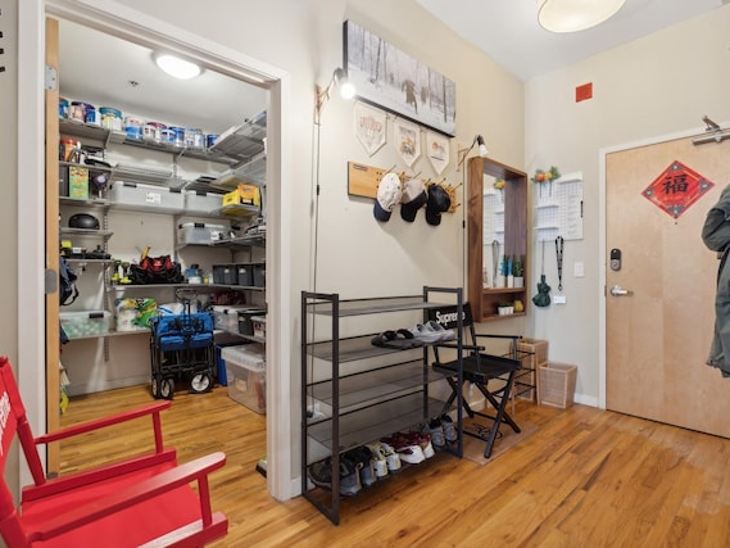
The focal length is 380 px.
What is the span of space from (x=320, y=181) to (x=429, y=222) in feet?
3.02

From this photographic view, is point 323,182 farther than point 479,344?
No

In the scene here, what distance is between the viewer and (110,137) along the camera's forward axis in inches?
147

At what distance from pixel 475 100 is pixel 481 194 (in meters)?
0.80

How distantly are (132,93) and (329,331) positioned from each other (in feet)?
9.97

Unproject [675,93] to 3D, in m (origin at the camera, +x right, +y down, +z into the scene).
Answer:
(2.32, -1.35, 2.75)

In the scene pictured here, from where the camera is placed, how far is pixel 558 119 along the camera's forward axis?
133 inches

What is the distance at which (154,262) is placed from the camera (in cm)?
394

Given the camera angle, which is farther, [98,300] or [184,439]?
[98,300]

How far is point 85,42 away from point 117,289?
2138 millimetres

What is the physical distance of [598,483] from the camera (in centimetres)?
202

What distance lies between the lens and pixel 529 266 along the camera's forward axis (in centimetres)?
355

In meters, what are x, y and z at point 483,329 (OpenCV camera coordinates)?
(0.99, 0.46, 3.14)

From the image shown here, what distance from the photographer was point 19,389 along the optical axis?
1.33m

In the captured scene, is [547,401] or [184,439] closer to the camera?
[184,439]

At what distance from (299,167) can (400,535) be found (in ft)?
5.92

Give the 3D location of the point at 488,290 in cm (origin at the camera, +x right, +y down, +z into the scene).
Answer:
(101, 13, 306)

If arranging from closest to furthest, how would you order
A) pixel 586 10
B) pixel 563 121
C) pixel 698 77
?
1. pixel 586 10
2. pixel 698 77
3. pixel 563 121

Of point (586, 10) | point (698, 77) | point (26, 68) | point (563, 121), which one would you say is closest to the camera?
point (26, 68)

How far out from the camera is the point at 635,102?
9.65ft

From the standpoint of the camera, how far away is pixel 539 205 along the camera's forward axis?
351 cm

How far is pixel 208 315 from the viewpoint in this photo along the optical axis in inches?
153

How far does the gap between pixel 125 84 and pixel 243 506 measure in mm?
3463
